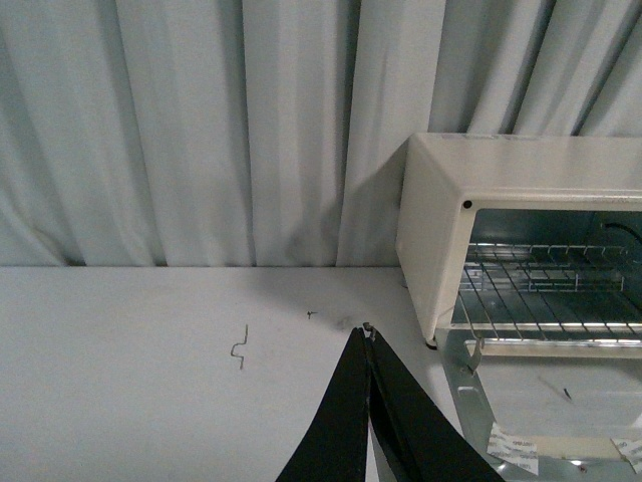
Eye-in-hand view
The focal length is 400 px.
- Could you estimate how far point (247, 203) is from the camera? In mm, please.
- approx. 532 millimeters
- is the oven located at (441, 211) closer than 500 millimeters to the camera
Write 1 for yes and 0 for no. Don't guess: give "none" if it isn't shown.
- 1
